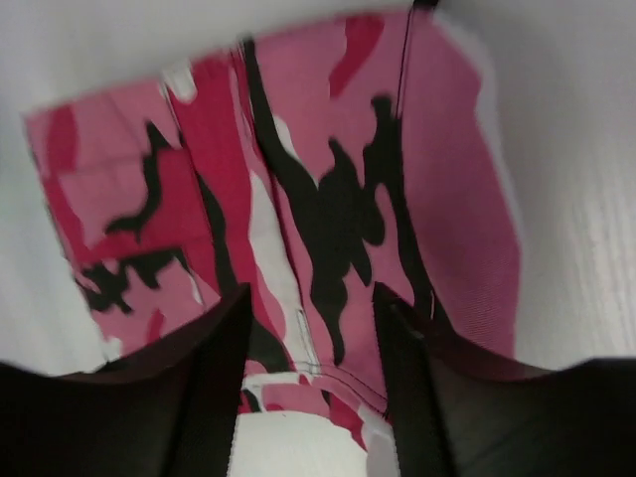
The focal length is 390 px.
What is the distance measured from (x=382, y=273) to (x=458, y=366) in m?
0.14

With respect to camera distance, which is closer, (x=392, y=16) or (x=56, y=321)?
(x=392, y=16)

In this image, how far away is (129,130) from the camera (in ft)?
0.82

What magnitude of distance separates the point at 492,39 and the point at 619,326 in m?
0.15

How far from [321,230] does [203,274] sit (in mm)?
102

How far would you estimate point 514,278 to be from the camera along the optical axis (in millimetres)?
196

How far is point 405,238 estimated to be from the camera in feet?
0.68

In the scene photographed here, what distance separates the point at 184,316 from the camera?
296 millimetres

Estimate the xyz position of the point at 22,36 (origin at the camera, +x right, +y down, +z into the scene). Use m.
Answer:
(-0.292, -0.202, 0.382)

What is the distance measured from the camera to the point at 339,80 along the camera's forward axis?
0.662ft

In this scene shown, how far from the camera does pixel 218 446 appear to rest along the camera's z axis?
10.1cm

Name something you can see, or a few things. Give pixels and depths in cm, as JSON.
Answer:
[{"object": "trousers", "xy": [328, 199], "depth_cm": 22.0}]

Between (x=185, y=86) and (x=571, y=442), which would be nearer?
(x=571, y=442)

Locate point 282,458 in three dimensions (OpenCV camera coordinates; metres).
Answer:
(-0.030, 0.197, 0.345)

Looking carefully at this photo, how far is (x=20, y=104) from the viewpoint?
0.41 m

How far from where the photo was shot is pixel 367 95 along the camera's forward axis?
0.20 m

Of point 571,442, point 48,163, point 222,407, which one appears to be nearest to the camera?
point 571,442

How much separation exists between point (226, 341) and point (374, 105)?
14.4 cm
